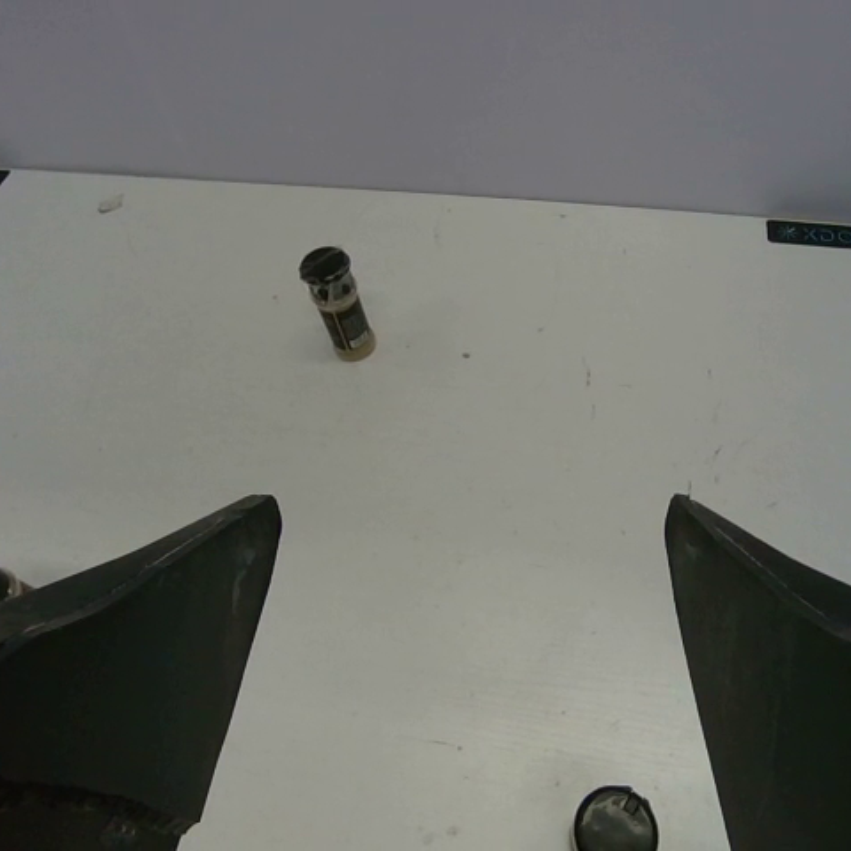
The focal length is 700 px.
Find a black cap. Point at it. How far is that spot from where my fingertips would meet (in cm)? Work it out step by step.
Where the fingertips would meet: at (469, 513), depth ≈ 14.9 cm
Black cap: at (614, 819), depth ≈ 33.2 cm
Ahead = object depth − fingertip depth = 33.2 − 14.9 = 18.3 cm
Right of the fingertips ≈ 6.2 cm
Down from the fingertips ≈ 16.8 cm
Distance = √(ahead² + right² + down²) = √(18.3² + 6.2² + 16.8²) = 25.6 cm
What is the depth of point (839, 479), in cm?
54.6
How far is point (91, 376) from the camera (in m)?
0.642
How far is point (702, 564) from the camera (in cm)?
12.5
